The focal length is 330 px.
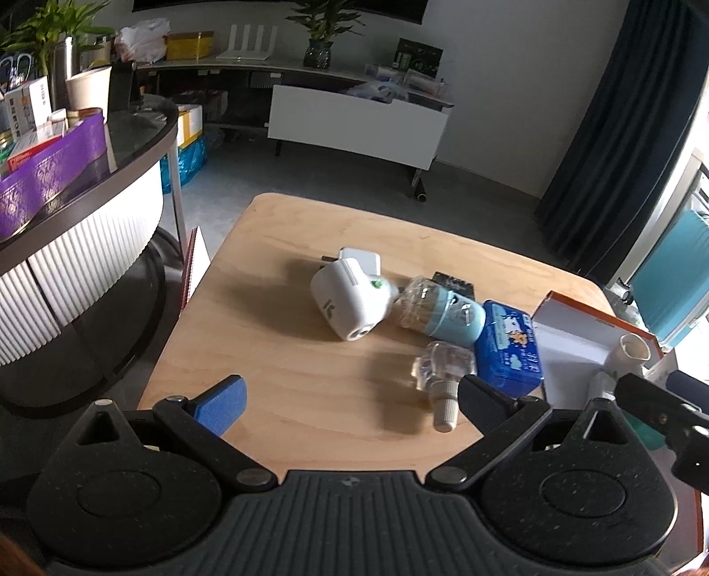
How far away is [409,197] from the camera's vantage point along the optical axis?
50.49 inches

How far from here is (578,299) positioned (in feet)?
1.357

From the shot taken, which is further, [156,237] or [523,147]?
[523,147]

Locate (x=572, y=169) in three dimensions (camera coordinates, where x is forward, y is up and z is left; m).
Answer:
(1.186, 0.622, -1.007)

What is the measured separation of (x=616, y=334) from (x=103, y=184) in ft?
2.141

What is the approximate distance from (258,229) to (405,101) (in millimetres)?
867

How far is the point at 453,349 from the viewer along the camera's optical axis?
0.260 metres

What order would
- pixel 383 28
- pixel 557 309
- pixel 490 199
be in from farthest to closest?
pixel 490 199, pixel 383 28, pixel 557 309

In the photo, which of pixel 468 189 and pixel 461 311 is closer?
pixel 461 311

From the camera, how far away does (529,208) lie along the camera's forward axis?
1.527m

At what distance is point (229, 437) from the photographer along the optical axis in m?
0.200

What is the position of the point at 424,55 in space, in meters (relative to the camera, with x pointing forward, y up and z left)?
(1.060, 1.024, -0.292)

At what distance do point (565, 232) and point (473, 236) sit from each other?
476mm

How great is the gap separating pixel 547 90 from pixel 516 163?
427mm

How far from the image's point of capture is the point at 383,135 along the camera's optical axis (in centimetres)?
101.1

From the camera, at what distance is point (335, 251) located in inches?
14.10

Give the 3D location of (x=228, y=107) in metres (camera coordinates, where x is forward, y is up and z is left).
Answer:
(1.238, 0.892, 0.565)

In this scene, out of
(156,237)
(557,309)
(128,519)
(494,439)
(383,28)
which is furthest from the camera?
(383,28)

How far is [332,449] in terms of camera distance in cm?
21.0

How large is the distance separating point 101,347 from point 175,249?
34.8 centimetres

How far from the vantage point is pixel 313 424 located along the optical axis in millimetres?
221

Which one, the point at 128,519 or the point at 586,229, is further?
the point at 586,229

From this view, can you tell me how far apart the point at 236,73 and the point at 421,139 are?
2.849ft
